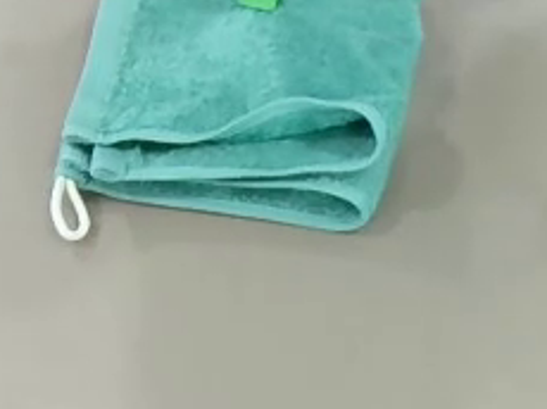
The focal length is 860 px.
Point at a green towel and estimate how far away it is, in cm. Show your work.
Location: (219, 105)
Edges: (83, 72), (407, 103)
Span in the image = sqrt((407 - 83)^2 + (103 - 72)^2) = 325 px
Real span ≈ 17.4 cm
Depth = focal length * real span / span in the image = 860 * 17.4 / 325 = 46.0 cm
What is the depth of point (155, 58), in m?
0.450
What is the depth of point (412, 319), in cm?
40.1
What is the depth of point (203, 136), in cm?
41.4
